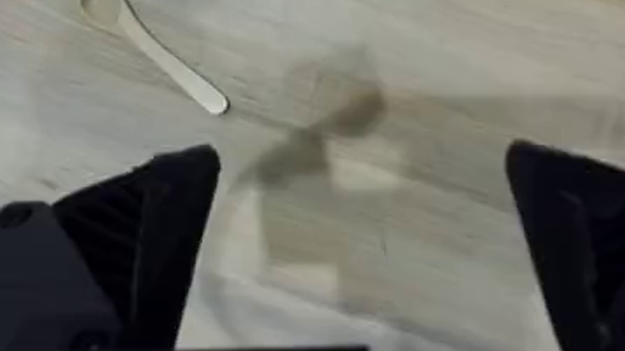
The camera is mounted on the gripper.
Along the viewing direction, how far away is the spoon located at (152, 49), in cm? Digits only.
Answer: 38.2
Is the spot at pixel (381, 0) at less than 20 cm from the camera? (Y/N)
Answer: N
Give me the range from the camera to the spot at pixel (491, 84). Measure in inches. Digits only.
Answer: 15.0
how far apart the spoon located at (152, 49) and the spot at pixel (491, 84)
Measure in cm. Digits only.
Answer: 20.5
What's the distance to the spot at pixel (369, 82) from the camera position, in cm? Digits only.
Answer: 38.2
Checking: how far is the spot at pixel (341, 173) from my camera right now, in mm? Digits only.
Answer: 388
